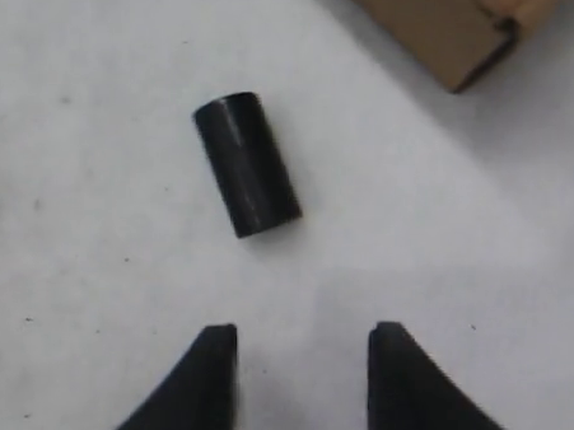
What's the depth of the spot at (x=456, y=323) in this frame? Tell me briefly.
The depth is 17.2 cm.

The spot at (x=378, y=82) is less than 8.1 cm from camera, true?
No.

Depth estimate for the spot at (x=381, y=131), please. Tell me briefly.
It's roughly 17.0 cm from the lens.

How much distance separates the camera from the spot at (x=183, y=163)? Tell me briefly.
Approximately 17.1 cm.

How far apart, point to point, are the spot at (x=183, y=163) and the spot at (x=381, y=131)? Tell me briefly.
The distance is about 5.5 cm.

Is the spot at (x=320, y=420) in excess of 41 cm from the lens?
No.

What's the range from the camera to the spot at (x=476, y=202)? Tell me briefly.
It's roughly 17.1 cm from the lens.

